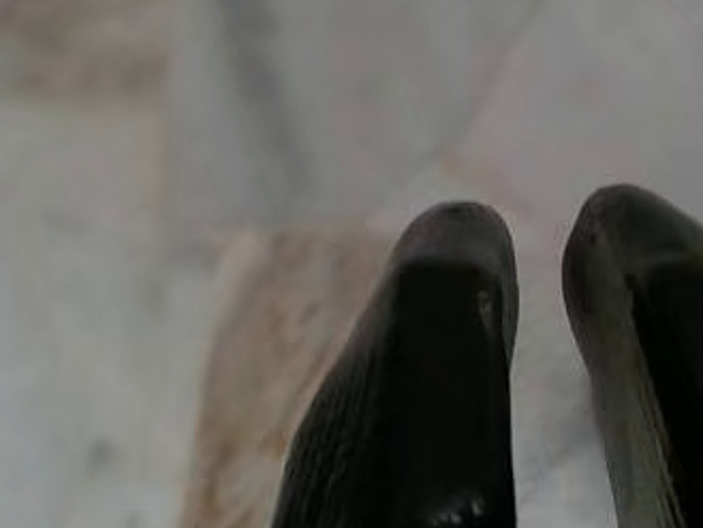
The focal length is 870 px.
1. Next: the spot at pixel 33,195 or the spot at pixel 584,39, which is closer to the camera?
the spot at pixel 584,39
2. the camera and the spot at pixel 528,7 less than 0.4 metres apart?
nope
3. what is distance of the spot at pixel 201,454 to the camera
0.771 metres
